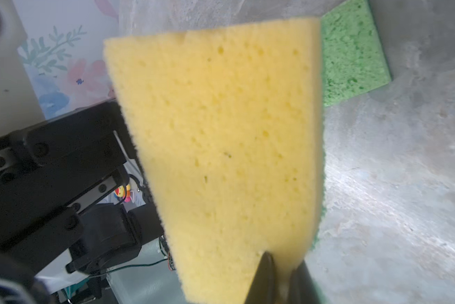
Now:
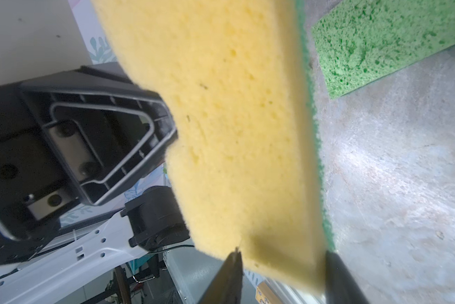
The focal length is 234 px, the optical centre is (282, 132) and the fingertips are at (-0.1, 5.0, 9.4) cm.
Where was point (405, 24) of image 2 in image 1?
[335, 69]
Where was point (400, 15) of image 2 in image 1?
[331, 61]
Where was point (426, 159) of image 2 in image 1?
[354, 180]
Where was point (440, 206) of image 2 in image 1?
[364, 219]
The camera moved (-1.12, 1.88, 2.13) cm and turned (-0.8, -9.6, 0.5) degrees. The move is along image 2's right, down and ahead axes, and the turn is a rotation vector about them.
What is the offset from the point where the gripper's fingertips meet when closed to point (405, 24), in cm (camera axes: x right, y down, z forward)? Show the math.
Same point in image 1: (335, 69)
Lens distortion: small
Without the rotation = (335, 69) rotated by (0.8, 9.6, -0.5) degrees = (378, 61)
Parallax in y = 61 - 24 = 37 px
Pixels from centre = 61 - 132 = -71 px
Depth = (focal length * move down - pixels from centre * move ahead) / parallax = (234 * 1.88 - (-71) * 2.13) / 37 = (439.92 - (-151.23)) / 37 = 591.15 / 37 = 16.0 cm
Right of the camera ≈ 8.5 cm
Down from the camera ≈ -7.0 cm
Offset = (right, down, depth) - fingertips = (8.5, -7.0, 16.0) - (-0.1, 5.0, 9.4) = (8.6, -12.0, 6.6) cm
Between the fingers? no
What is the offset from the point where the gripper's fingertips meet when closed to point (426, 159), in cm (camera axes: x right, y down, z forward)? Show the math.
Same point in image 1: (354, 180)
Lens distortion: small
Without the rotation = (354, 180) rotated by (0.8, 9.6, -0.5) degrees = (400, 179)
Parallax in x = 400 - 426 = -26 px
Pixels from centre = 400 - 282 = 118 px
Depth = (focal length * move right - pixels from centre * move ahead) / parallax = (234 * (-1.12) - 118 * 2.13) / (-26) = (-262.08 - 251.34) / (-26) = -513.42 / (-26) = 19.7 cm
Right of the camera ≈ 12.2 cm
Down from the camera ≈ 2.1 cm
Offset = (right, down, depth) - fingertips = (12.2, 2.1, 19.7) - (-0.1, 5.0, 9.4) = (12.3, -2.9, 10.3) cm
Between the fingers? no
